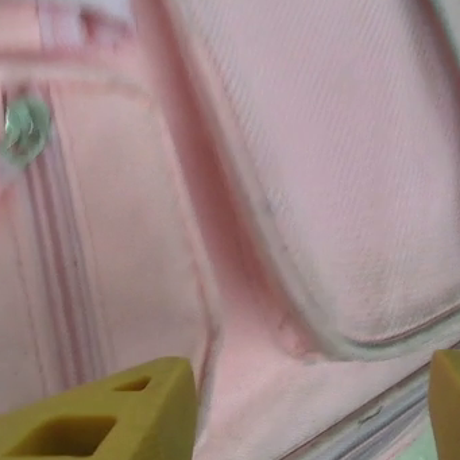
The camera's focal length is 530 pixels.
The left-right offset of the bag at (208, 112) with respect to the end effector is 2.9 centimetres left.
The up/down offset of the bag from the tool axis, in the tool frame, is 2.4 centimetres up.
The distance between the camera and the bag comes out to 15.2 centimetres.
